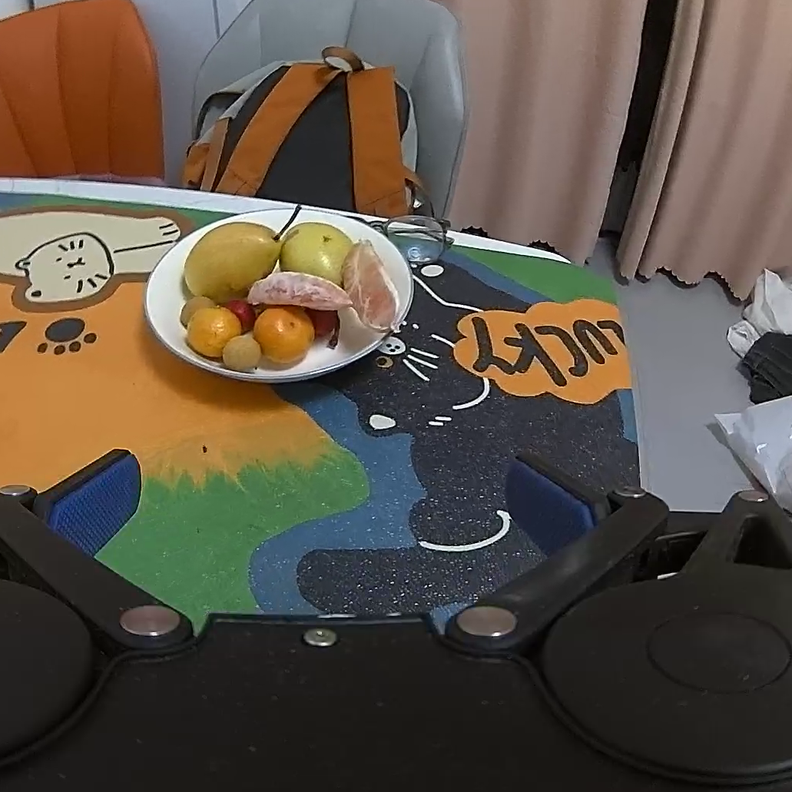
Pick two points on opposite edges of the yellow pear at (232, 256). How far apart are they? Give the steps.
Actual size: about 7.9 cm
Endpoints: (195, 296), (264, 225)
Apparent size = sqrt((264 - 195)^2 + (296 - 225)^2) = 99 px
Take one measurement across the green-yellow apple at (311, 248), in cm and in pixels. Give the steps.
Actual size: about 5.1 cm
Endpoints: (282, 241), (346, 258)
Apparent size = sqrt((346 - 282)^2 + (258 - 241)^2) = 66 px
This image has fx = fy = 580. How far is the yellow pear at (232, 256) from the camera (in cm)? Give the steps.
Distance from the camera = focal length * actual size / apparent size = 580 * 7.9 / 99 = 46.3 cm
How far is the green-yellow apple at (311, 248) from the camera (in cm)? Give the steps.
Distance from the camera = focal length * actual size / apparent size = 580 * 5.1 / 66 = 44.8 cm
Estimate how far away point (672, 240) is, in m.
1.54
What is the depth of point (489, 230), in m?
1.78
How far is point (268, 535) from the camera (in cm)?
32.6
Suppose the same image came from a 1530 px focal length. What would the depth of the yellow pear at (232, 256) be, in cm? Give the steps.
Distance from the camera = focal length * actual size / apparent size = 1530 * 7.9 / 99 = 122.1 cm
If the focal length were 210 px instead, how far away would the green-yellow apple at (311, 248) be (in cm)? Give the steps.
Distance from the camera = focal length * actual size / apparent size = 210 * 5.1 / 66 = 16.2 cm
